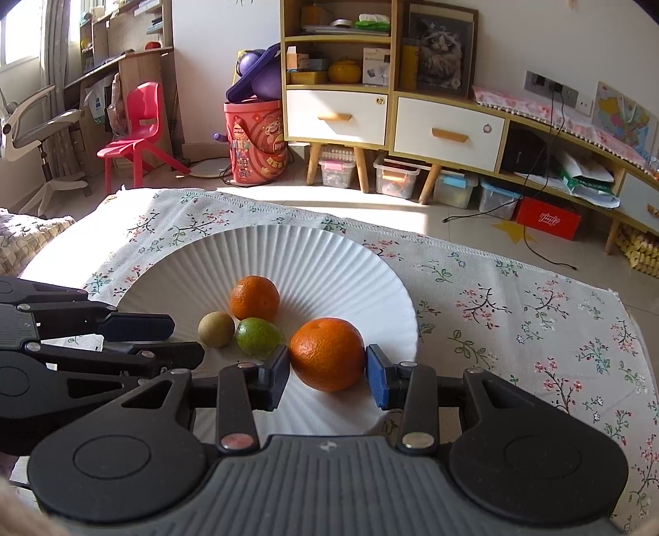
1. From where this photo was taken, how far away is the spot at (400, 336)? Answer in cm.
18.0
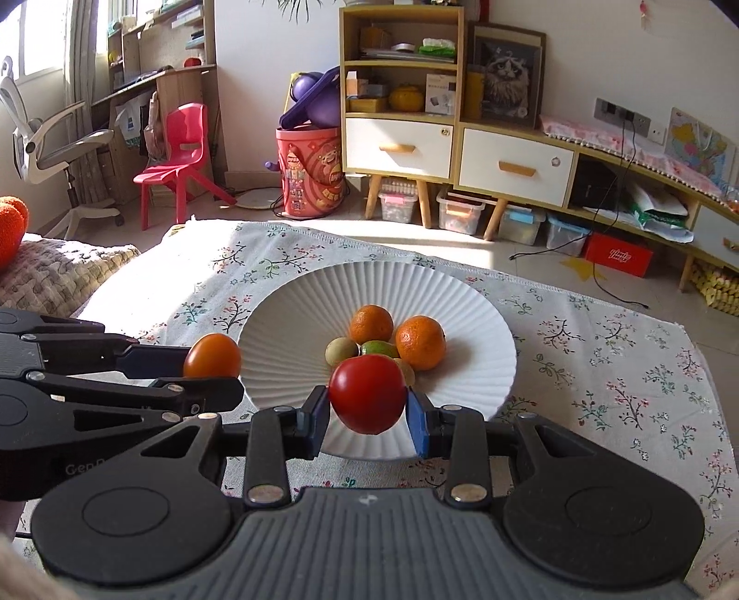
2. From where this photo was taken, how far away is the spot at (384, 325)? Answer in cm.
28.3
